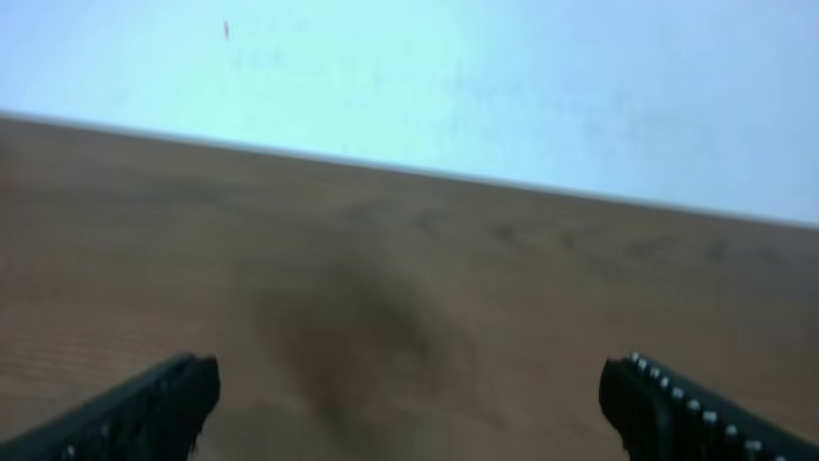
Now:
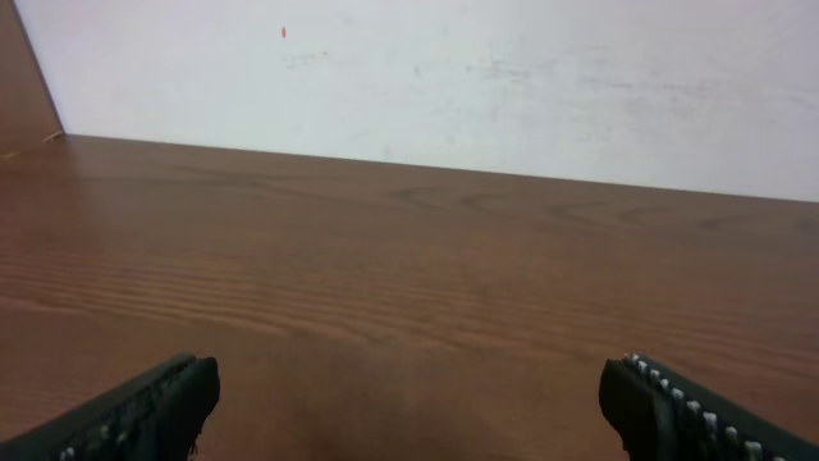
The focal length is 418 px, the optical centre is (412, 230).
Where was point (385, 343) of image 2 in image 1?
[336, 410]
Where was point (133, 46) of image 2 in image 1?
[44, 28]
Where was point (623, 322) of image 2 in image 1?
[534, 375]
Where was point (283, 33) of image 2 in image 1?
[225, 31]
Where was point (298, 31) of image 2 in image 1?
[242, 30]
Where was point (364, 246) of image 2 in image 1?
[319, 289]
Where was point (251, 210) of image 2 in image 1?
[208, 240]
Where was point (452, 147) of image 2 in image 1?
[410, 150]
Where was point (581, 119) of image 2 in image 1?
[540, 135]
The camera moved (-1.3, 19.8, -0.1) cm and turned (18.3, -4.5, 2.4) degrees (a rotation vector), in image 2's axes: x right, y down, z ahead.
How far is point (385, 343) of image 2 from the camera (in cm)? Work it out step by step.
Match in image 1: (336, 410)
Lens distortion: small
With the camera's turn undone = (336, 410) rotated by (-18.3, 4.5, -2.4) degrees = (369, 601)
Parallax in y = 601 - 343 = 258 px
Pixels from centre = 601 - 230 = 371 px
Depth = (focal length * move down - pixels from centre * move ahead) / parallax = (418 * 19.8 - 371 * (-0.1)) / 258 = (8276.4 - (-37.1)) / 258 = 8313.5 / 258 = 32.2 cm
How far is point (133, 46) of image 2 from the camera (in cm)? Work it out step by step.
Match in image 1: (44, 28)
Lens distortion: small
With the camera's turn undone = (44, 28) rotated by (-18.3, 4.5, -2.4) degrees = (121, 194)
Parallax in y = 194 - 46 = 148 px
Pixels from centre = 194 - 230 = -36 px
Depth = (focal length * move down - pixels from centre * move ahead) / parallax = (418 * 19.8 - (-36) * (-0.1)) / 148 = (8276.4 - 3.6) / 148 = 8272.8 / 148 = 55.9 cm
